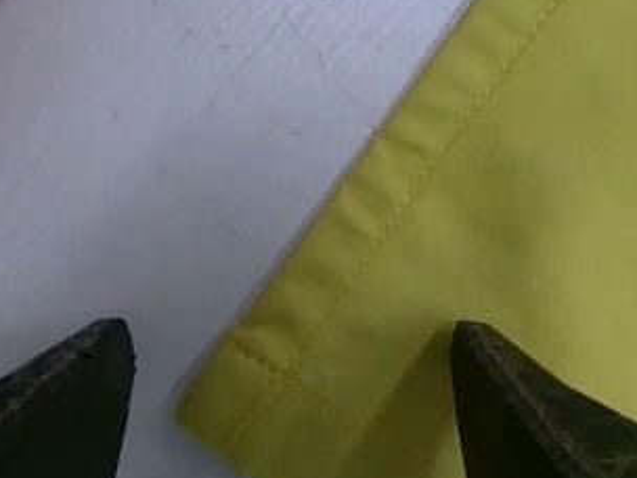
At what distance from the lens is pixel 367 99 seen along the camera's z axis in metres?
0.146

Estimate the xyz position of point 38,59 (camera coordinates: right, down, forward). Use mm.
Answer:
(-48, -31, 142)

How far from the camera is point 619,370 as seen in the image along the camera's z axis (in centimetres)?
15.6

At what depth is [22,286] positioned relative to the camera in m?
0.149

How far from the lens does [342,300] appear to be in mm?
152

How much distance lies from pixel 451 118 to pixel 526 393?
5.9 centimetres

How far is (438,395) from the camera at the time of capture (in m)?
0.155

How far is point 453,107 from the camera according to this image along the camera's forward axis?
0.480 feet

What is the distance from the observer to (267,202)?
14.9 cm

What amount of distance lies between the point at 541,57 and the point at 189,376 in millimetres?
86

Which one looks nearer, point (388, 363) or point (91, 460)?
point (91, 460)

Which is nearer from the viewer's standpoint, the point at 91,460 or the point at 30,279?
the point at 91,460

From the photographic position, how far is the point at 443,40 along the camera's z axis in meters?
0.145

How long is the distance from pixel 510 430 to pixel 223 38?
82 mm

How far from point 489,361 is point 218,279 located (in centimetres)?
5.3

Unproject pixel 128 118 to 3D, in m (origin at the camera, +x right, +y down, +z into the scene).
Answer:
(-0.033, -0.021, 0.145)

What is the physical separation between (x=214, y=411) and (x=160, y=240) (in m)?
0.034

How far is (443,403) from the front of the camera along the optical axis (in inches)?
6.13

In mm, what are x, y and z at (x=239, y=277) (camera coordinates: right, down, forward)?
(-14, 7, 151)

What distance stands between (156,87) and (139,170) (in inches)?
0.59
